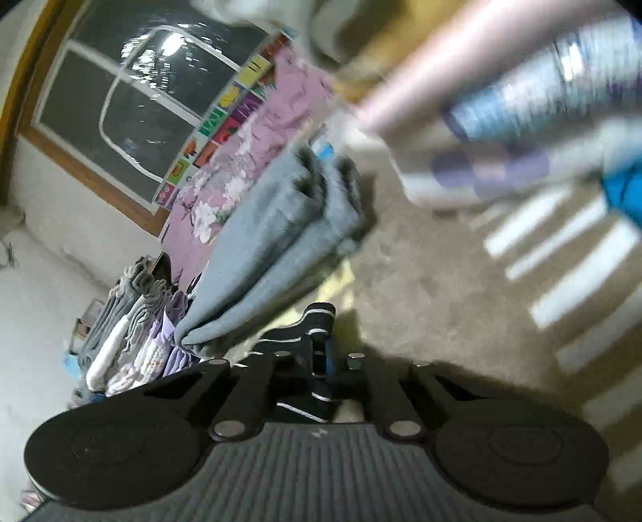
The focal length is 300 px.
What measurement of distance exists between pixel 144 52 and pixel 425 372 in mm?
1841

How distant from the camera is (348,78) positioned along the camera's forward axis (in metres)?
0.09

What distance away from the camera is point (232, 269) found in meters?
0.26

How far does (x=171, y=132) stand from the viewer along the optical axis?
137.3cm

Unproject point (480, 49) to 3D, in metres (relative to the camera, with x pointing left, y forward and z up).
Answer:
(-0.048, 0.061, 0.066)

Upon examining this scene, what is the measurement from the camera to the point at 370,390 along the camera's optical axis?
7.5 cm

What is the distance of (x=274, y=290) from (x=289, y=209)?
6.2 centimetres

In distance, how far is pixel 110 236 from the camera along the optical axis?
5.562 feet

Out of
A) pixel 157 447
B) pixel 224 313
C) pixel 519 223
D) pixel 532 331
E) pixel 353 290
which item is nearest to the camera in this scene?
pixel 157 447

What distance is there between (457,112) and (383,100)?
2.7cm

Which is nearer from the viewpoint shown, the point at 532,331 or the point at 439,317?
the point at 532,331

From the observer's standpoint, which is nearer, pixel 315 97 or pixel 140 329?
pixel 140 329

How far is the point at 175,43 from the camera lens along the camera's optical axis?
1.08 m

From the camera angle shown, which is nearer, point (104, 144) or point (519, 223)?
point (519, 223)

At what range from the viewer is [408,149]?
0.12 m

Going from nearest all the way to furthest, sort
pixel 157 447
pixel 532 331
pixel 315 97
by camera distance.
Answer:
pixel 157 447 < pixel 532 331 < pixel 315 97

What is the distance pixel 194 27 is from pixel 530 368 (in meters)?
1.77

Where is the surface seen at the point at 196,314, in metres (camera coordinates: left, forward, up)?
(0.120, 0.278, -0.043)

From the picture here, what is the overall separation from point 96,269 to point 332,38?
243.5 centimetres

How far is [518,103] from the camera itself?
0.07 m

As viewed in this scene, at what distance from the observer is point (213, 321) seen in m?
0.27

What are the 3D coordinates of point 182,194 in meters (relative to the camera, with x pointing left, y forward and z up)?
(0.716, 1.443, 0.410)

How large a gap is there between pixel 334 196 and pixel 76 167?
82.71 inches
